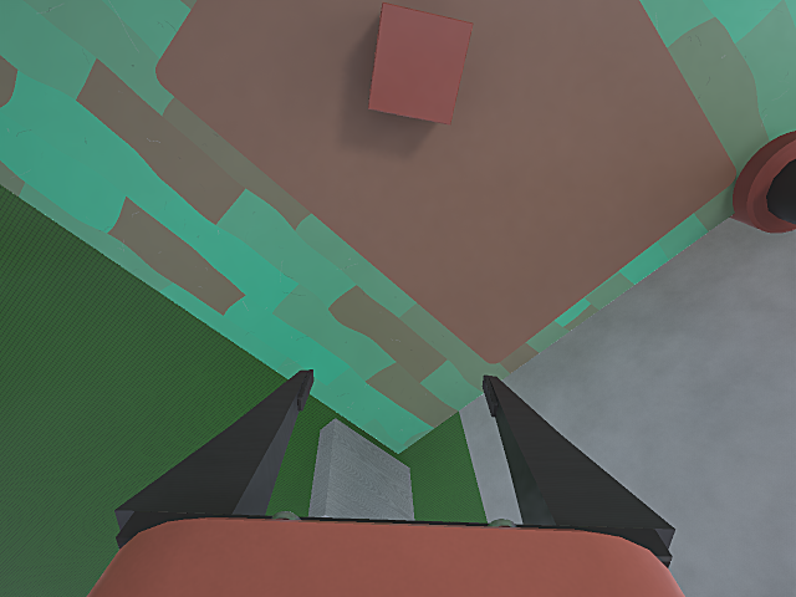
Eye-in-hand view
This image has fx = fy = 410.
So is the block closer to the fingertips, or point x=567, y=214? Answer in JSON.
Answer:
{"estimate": "block"}
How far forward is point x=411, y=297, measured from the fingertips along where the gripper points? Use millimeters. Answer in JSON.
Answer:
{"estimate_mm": 284}
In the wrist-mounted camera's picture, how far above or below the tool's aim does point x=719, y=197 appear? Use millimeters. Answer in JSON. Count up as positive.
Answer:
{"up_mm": 19}
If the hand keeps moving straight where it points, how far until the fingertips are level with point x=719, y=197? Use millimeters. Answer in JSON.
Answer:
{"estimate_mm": 292}
